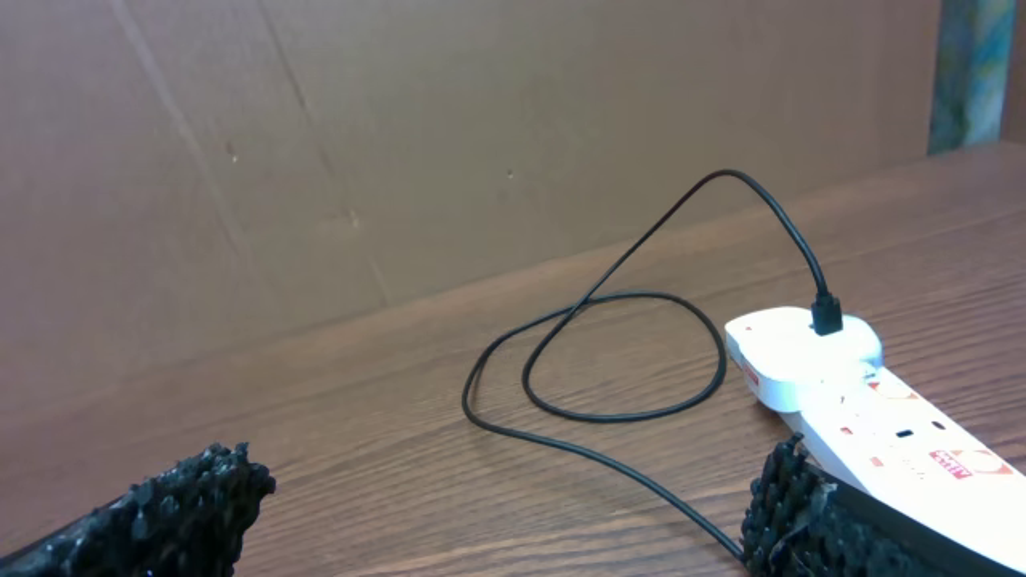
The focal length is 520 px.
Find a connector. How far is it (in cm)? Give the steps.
Location: (828, 322)
Edge pixels: (824, 293), (829, 333)
Size in the image = sqrt((829 - 824)^2 + (333 - 293)^2) = 40 px
Physical size ≈ 2.3 cm
Depth = focal length * physical size / size in the image = 520 * 2.3 / 40 = 29.9 cm
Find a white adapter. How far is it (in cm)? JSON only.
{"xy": [885, 441], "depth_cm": 25.6}
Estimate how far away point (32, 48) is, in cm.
52.3
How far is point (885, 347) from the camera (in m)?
0.35
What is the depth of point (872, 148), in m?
0.59
